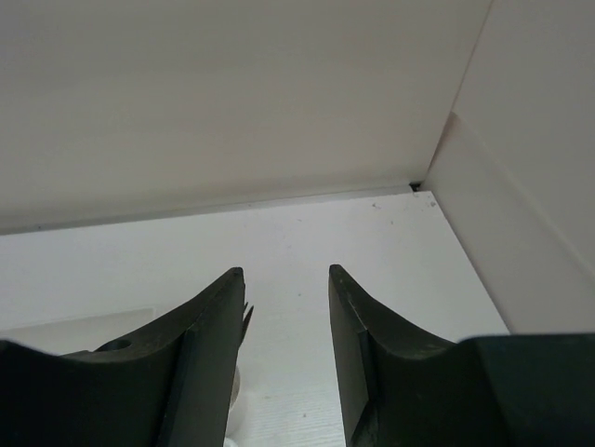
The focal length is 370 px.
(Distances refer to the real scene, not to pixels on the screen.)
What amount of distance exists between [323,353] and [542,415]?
0.448 m

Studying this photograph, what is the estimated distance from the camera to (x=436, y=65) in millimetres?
504

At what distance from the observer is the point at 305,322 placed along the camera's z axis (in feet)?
1.574

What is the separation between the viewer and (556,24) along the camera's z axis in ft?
1.224

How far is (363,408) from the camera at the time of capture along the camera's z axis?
0.066 meters

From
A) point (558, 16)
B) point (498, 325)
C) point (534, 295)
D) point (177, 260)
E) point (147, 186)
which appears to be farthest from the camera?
point (147, 186)

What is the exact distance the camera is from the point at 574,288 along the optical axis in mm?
393

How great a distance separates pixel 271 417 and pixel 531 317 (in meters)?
0.338

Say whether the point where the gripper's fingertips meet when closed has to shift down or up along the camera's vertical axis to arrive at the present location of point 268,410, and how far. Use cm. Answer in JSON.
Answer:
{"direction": "down", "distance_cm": 18.7}

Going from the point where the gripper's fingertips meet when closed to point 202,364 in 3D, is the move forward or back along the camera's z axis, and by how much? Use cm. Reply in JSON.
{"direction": "back", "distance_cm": 6.7}

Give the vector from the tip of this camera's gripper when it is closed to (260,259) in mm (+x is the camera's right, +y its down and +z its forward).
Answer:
(-52, 30, 395)

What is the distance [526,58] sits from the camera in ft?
1.358

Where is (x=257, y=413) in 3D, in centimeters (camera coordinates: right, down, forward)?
(-4.7, 20.8, 40.7)

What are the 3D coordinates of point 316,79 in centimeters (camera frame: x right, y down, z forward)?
(2.3, -19.6, 49.0)

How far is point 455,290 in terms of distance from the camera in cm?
51.8

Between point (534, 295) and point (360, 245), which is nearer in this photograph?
point (534, 295)

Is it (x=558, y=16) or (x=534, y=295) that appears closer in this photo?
(x=558, y=16)

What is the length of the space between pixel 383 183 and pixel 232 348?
1.936 ft

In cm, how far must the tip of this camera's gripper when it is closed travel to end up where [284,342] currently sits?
33.8

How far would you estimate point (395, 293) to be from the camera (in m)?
0.512

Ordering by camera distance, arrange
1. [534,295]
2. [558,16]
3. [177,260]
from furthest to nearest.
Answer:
[177,260] > [534,295] > [558,16]

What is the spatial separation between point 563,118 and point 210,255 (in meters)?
0.468

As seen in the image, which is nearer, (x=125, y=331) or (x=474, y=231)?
(x=125, y=331)

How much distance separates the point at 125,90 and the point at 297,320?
0.364 meters

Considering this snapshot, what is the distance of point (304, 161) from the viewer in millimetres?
597

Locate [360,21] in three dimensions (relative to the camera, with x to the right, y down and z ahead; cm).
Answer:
(7.4, -24.7, 44.1)

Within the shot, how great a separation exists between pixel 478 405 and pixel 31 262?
2.117ft
